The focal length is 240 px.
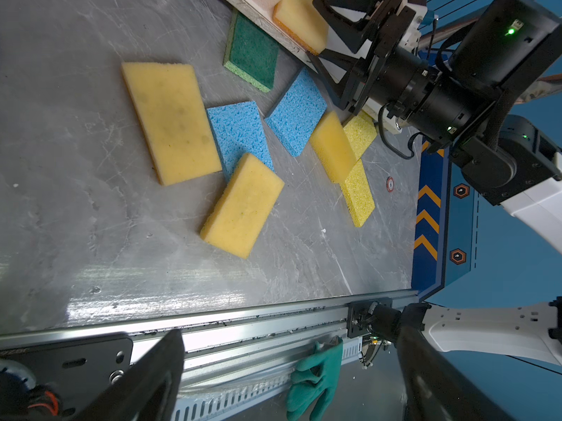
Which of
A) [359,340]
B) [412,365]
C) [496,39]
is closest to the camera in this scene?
[412,365]

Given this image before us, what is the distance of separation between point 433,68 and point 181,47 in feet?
0.938

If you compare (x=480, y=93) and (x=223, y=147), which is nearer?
(x=480, y=93)

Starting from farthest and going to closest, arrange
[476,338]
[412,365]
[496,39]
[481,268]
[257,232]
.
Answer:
1. [481,268]
2. [476,338]
3. [257,232]
4. [496,39]
5. [412,365]

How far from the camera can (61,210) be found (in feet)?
0.728

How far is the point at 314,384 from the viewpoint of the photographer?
0.398m

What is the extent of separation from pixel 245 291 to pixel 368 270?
34.9 centimetres

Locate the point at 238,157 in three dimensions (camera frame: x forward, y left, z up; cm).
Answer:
(31.7, 5.6, 6.6)

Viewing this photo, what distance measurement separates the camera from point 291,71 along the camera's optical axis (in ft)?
1.284

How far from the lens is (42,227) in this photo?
0.214m

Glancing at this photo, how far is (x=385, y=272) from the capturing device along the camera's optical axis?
63.0 cm

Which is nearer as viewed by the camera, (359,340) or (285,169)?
(285,169)

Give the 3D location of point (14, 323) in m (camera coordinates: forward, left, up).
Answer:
(0.207, 0.219, -0.087)

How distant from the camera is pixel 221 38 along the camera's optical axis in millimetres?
312

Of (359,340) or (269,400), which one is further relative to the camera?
(359,340)

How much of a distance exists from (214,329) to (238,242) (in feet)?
0.376

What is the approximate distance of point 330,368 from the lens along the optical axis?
42.9 centimetres

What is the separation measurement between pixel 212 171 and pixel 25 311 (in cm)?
19.8

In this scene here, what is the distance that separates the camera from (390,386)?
2.175 ft

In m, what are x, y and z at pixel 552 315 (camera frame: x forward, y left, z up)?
(0.302, -0.363, -0.131)

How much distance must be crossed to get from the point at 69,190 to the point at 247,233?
179 mm

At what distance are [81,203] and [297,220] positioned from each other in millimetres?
281

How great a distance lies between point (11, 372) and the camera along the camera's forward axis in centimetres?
19.8
